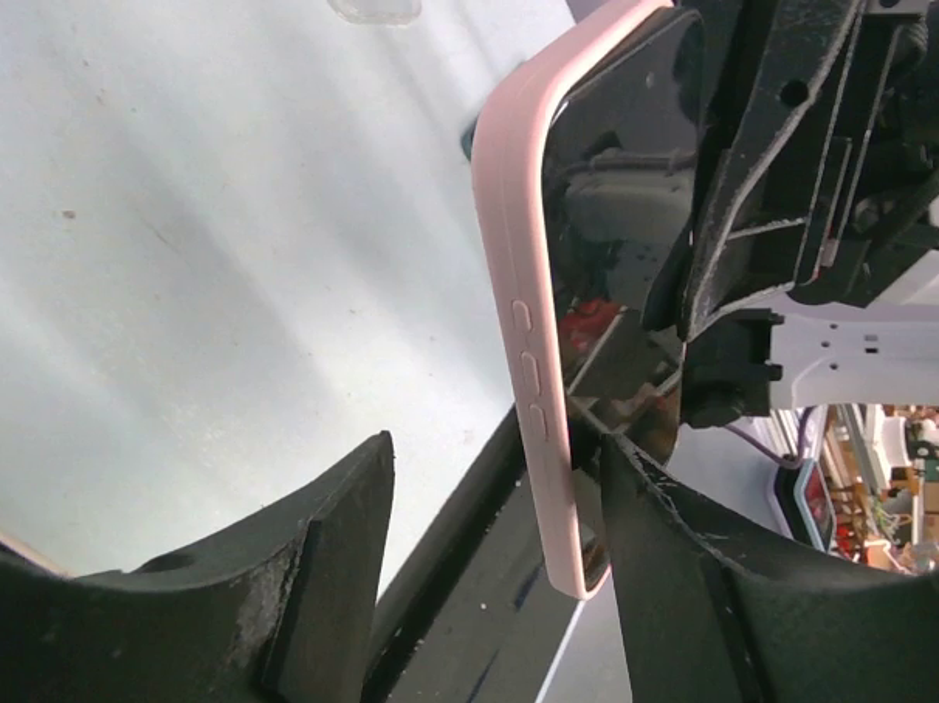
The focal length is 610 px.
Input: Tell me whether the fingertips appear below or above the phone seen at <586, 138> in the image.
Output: Below.
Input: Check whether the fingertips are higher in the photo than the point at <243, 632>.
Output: Yes.
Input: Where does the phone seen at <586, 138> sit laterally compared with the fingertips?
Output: Right: 17 millimeters.
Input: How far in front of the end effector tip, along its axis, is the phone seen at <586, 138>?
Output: About 21 millimeters.
